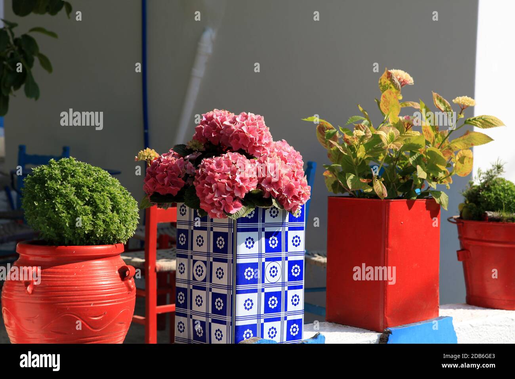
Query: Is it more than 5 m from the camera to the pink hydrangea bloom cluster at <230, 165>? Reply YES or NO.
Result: NO
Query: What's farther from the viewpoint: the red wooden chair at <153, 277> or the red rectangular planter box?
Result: red wooden chair
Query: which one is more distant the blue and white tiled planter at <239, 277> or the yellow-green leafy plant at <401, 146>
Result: yellow-green leafy plant
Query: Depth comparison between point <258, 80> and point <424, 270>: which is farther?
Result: point <258, 80>
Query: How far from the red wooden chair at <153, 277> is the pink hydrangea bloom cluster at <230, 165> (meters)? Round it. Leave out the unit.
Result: 1.4
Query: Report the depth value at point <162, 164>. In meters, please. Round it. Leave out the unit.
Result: 2.1
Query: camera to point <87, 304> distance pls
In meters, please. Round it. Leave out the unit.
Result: 2.1
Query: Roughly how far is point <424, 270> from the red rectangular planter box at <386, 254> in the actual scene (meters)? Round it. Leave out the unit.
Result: 0.2
